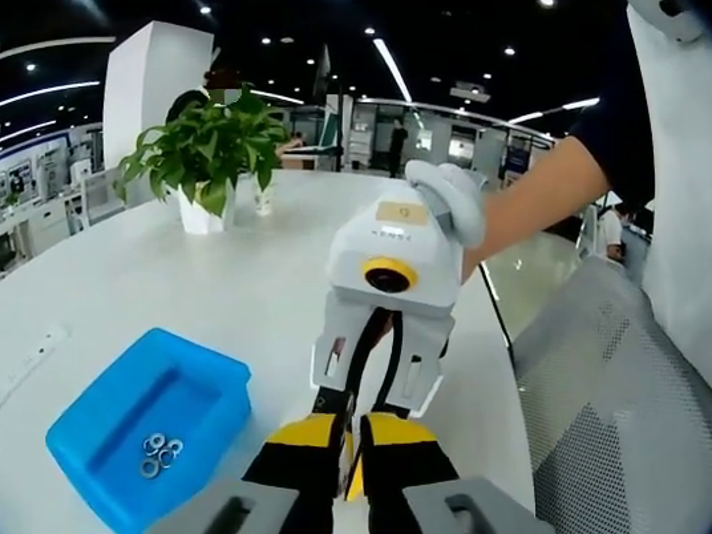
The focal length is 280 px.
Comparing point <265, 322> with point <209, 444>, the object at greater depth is point <265, 322>.
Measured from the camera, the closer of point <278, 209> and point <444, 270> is point <444, 270>.
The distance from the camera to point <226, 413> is 16.9 cm.
